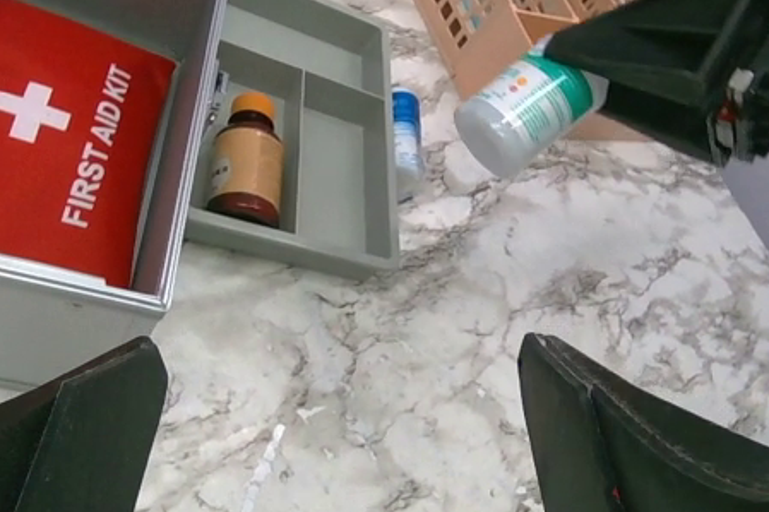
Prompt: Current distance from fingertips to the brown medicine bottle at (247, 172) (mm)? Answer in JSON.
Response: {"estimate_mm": 262}

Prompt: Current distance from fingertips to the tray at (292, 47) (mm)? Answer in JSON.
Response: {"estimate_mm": 429}

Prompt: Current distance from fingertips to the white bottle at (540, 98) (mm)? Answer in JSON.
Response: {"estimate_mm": 213}

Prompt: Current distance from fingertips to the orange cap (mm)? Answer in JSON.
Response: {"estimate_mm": 316}

